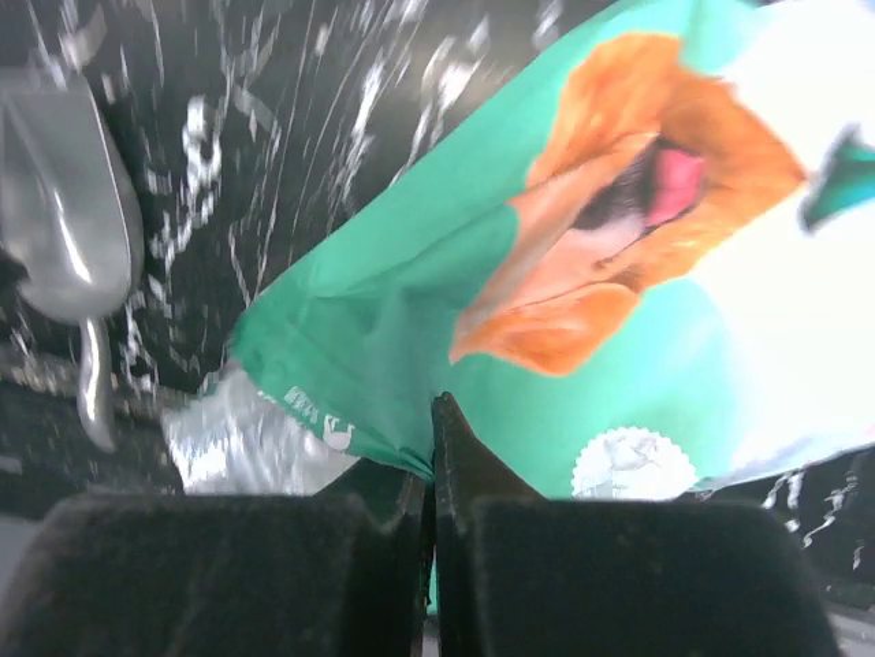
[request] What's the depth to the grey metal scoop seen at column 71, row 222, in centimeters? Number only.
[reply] 33.9
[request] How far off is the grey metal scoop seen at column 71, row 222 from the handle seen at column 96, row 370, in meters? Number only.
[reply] 0.096
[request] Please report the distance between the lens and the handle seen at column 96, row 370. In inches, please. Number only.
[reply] 13.6
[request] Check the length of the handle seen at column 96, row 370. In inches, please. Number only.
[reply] 3.4
